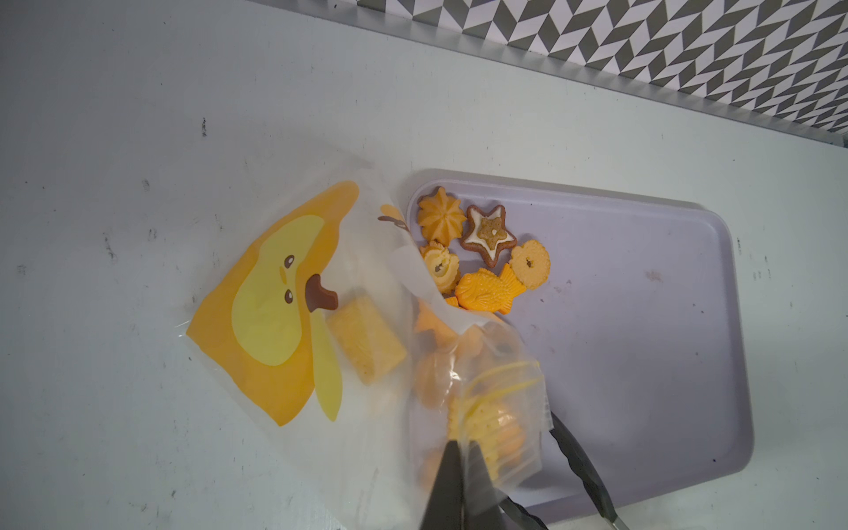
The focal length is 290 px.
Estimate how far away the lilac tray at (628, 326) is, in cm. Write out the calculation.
True span ≈ 38.5 cm
Opposite edges: (533, 183), (745, 464)
Apparent span = √((745 - 533)² + (464 - 183)²) = 352 px
Depth = focal length · true span / apparent span = 290 · 38.5 / 352 = 31.7 cm
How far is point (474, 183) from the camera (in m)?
0.27
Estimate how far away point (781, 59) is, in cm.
34.7
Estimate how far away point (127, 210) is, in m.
0.20
